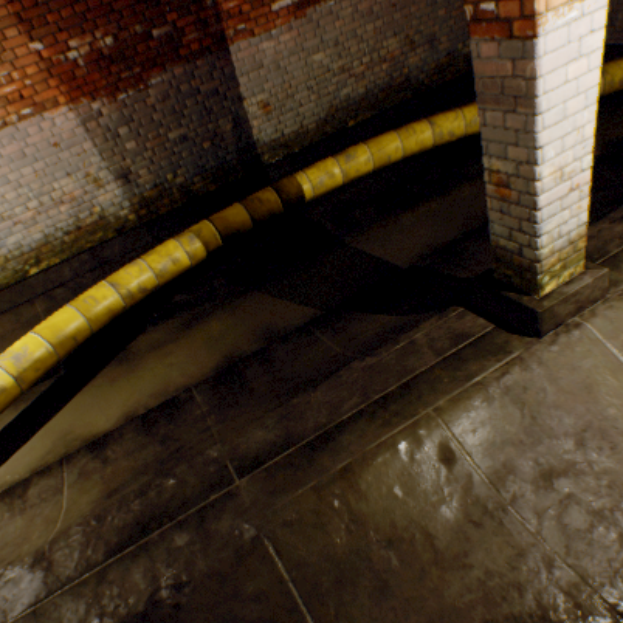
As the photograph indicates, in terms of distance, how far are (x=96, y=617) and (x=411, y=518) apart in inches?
71.3

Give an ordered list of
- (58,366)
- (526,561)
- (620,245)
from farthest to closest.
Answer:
(58,366) > (620,245) > (526,561)

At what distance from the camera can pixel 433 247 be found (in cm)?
566

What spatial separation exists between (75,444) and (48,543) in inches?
63.2

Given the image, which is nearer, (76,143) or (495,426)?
(495,426)

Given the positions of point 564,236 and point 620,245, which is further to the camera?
point 620,245

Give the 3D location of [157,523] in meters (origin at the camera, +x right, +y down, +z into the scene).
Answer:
(-0.96, 1.32, 2.98)

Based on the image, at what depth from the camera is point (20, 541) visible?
11.2ft

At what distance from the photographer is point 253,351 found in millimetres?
4996

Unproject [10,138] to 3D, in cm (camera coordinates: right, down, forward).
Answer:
(-350, -199, 580)

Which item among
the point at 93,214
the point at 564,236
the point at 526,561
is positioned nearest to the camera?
the point at 526,561

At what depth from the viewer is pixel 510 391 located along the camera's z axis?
3.15 meters

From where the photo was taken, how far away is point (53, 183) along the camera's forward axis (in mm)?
6192

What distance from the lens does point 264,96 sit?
698 centimetres

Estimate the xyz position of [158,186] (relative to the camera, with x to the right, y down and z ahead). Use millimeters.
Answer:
(-2077, -1672, 6794)

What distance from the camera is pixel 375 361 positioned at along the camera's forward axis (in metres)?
3.64

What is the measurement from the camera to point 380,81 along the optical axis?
769 centimetres

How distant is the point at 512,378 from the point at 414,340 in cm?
77

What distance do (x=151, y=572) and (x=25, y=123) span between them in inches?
211

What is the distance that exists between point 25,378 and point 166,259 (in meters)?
1.99

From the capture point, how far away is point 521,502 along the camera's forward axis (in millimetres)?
2775

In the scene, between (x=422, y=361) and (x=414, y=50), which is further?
(x=414, y=50)

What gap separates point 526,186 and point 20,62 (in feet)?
18.1
